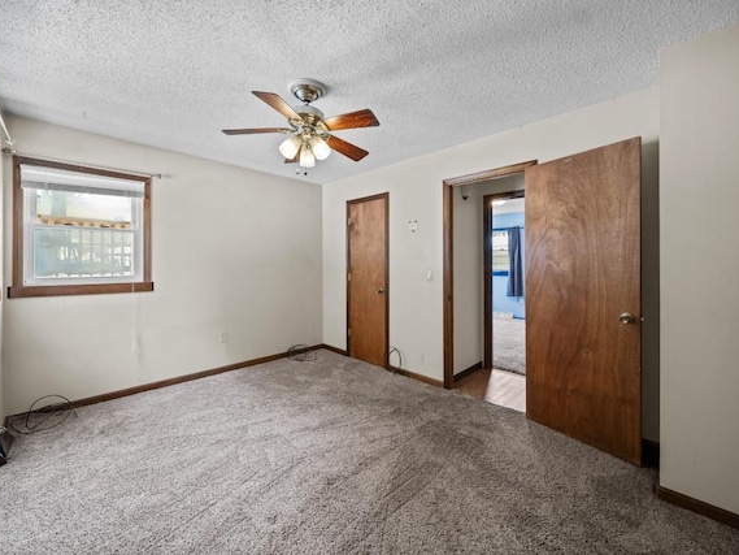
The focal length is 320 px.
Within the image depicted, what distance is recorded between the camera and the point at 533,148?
2.69 metres

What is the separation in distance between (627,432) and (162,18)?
3433mm

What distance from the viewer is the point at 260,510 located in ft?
5.30

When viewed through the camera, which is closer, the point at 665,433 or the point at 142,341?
the point at 665,433

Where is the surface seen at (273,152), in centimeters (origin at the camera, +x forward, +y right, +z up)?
(325, -98, 127)

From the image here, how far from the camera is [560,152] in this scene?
8.39 feet

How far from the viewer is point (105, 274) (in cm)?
293

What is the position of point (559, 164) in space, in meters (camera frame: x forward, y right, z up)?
(2.36, 1.35, 0.81)

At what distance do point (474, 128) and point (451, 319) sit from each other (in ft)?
5.80

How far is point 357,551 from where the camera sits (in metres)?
1.39

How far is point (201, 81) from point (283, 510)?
98.9 inches

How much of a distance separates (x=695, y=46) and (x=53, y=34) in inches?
127

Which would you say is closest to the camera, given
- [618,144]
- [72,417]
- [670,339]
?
[670,339]

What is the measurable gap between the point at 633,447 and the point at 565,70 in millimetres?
2332

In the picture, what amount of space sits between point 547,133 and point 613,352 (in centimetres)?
171

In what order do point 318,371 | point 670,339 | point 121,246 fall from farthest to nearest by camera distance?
1. point 318,371
2. point 121,246
3. point 670,339

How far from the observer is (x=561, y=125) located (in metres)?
2.55

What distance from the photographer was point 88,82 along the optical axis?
1997 mm

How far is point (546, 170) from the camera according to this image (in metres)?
2.44

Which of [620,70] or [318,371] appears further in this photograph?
[318,371]

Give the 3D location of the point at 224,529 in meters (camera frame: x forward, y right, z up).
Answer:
(1.49, -0.68, -1.18)

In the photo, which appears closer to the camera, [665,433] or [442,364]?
[665,433]

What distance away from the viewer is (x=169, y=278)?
3223 millimetres
